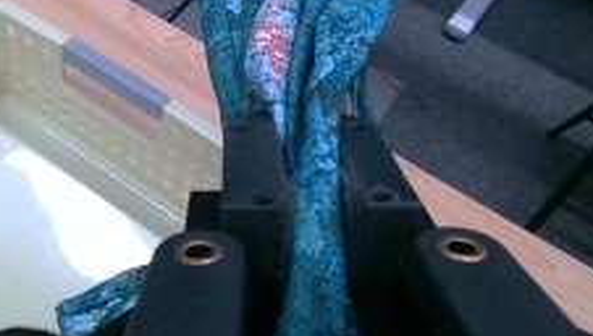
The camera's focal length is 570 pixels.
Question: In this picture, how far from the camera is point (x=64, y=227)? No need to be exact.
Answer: Approx. 36 cm

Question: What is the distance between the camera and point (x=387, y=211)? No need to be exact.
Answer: Approx. 8 cm

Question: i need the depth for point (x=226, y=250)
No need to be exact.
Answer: Approx. 7 cm

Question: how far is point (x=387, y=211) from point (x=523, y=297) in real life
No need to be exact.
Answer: Approx. 2 cm

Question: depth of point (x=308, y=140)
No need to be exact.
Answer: Approx. 10 cm

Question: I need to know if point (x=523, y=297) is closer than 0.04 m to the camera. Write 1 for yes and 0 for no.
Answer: 0

